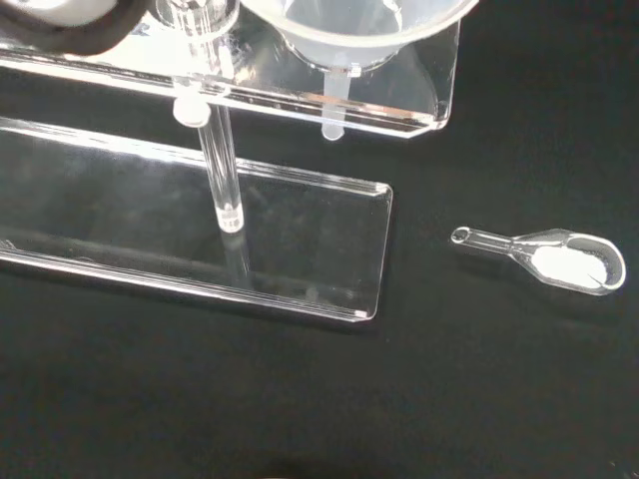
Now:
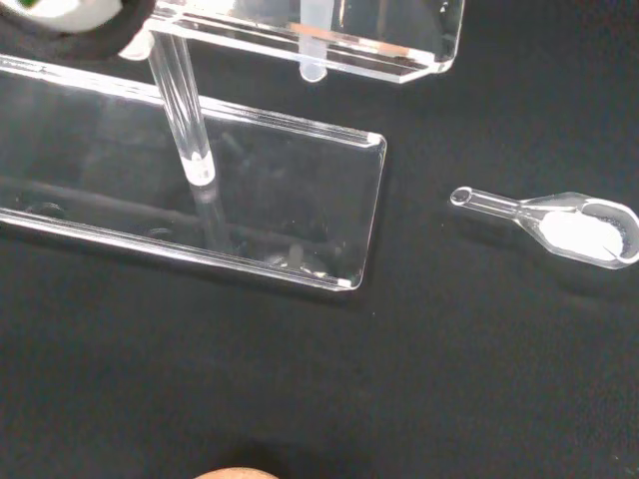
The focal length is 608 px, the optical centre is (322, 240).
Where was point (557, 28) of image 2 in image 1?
[536, 87]
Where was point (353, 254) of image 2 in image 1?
[368, 289]
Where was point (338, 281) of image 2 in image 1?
[355, 313]
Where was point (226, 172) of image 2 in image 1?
[252, 220]
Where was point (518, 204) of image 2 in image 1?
[511, 240]
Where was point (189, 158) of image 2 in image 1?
[222, 208]
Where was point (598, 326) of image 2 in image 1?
[589, 346]
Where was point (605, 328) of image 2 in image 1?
[595, 348]
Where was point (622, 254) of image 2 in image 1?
[606, 282]
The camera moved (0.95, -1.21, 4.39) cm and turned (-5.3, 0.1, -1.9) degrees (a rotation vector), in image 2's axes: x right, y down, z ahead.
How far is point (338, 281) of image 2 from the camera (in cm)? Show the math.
Same point in image 1: (355, 313)
Lens distortion: small
Without the rotation = (355, 313) rotated by (5.3, -0.1, 1.9) degrees = (352, 257)
Parallax in y = 257 - 281 = -24 px
Pixels from centre = 257 - 240 = 17 px
Depth = (focal length * move down - pixels from centre * move ahead) / parallax = (608 * (-1.21) - 17 * 4.39) / (-24) = (-735.68 - 74.63) / (-24) = -810.31 / (-24) = 33.8 cm
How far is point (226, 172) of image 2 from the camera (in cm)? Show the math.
Same point in image 1: (252, 220)
Lens distortion: small
Without the rotation = (252, 220) rotated by (5.3, -0.1, 1.9) degrees = (252, 161)
Parallax in x = 252 - 226 = 26 px
Pixels from centre = 252 - 322 = -70 px
Depth = (focal length * move right - pixels from centre * move ahead) / parallax = (608 * 0.95 - (-70) * 4.39) / 26 = (577.6 - (-307.3)) / 26 = 884.9 / 26 = 34.0 cm
